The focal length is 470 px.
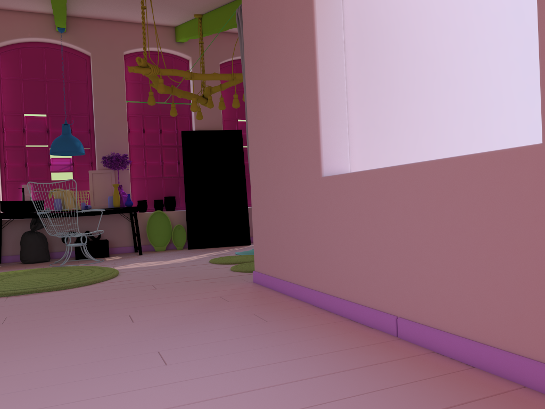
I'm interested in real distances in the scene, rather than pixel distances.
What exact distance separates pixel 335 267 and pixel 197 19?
5533 mm

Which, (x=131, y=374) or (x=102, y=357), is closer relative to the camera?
(x=131, y=374)

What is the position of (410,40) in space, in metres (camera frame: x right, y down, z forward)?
(1.07, -1.32, 3.67)

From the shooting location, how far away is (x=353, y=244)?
9.63 feet

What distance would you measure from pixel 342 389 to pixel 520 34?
370 cm

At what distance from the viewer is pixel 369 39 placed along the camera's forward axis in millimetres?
3519

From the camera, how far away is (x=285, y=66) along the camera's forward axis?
3.72m

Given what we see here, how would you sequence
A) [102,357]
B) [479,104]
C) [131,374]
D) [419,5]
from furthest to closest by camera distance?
[479,104] > [419,5] > [102,357] > [131,374]

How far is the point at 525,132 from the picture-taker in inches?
164

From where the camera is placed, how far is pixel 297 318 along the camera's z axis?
309 cm

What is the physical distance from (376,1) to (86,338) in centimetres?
309

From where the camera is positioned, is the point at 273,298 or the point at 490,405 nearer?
the point at 490,405

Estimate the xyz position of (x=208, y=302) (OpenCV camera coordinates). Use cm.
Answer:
(-50, 73, 374)

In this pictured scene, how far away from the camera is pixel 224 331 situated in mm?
2848

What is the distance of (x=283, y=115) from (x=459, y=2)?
5.65ft

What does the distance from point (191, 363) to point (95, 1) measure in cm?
581

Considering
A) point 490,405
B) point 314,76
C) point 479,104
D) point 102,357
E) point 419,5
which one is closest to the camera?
point 490,405

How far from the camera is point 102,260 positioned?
7.19m

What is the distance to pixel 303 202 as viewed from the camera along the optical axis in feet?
11.6

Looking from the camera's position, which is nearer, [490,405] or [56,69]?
[490,405]

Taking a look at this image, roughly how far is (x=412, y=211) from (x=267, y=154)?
195 centimetres

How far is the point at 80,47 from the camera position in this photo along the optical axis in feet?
26.7

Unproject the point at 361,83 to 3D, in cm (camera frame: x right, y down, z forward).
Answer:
(66, -93, 349)
